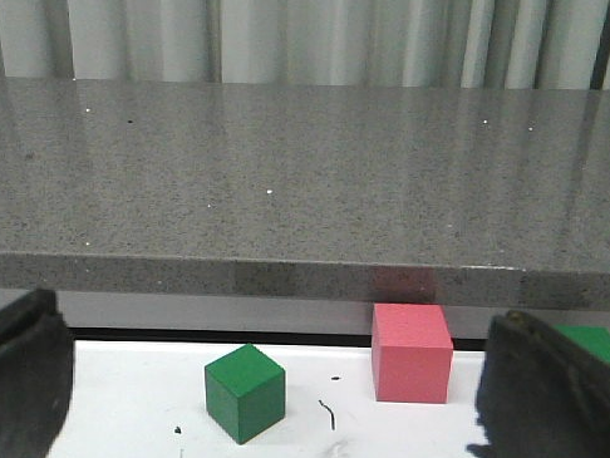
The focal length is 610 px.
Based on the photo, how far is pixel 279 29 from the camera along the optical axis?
3.640 ft

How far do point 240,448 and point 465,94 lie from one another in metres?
0.783

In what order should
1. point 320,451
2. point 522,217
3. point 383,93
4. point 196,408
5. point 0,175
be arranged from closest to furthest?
point 320,451
point 196,408
point 522,217
point 0,175
point 383,93

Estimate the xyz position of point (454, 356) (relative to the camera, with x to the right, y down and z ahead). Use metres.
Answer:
(0.143, 0.122, 0.598)

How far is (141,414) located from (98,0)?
0.802 m

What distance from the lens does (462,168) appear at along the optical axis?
2.521 ft

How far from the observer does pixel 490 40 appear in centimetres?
112.2

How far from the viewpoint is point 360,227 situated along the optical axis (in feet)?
2.039

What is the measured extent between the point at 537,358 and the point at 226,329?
1.752 feet

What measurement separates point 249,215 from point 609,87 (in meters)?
0.823

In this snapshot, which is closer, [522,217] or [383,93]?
[522,217]

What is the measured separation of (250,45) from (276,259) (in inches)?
25.12

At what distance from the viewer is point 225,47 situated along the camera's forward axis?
1.109 meters

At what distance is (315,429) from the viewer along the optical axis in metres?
0.511

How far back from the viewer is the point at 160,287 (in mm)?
579

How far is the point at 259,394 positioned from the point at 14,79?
0.895 m

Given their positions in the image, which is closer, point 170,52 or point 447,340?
point 447,340

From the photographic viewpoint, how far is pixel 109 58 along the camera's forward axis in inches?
43.61

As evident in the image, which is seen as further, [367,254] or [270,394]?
[367,254]

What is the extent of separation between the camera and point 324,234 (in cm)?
60.9

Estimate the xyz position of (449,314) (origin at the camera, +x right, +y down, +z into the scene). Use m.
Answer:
(0.136, 0.080, 0.588)

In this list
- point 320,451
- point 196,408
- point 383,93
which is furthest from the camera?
point 383,93

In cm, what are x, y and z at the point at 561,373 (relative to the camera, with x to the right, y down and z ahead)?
(3.3, 1.9, 8.2)
